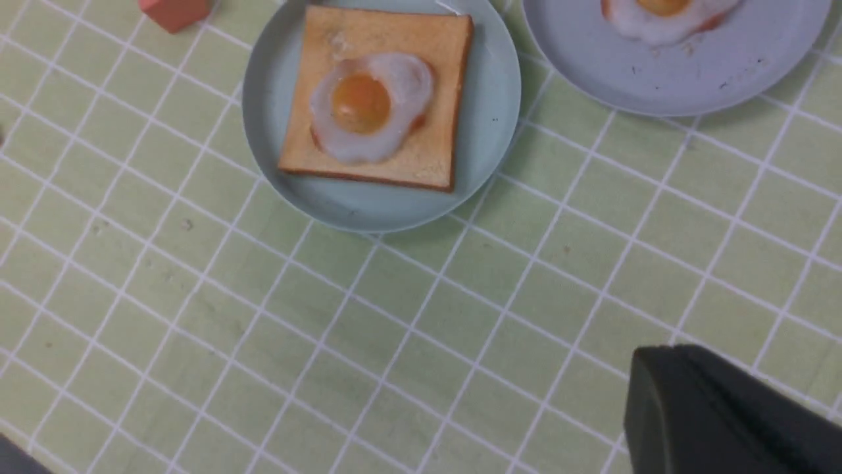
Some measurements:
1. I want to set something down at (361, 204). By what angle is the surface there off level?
2°
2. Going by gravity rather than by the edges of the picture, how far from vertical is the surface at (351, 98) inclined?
85°
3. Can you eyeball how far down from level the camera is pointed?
77°
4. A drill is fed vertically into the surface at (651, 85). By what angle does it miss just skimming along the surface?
87°
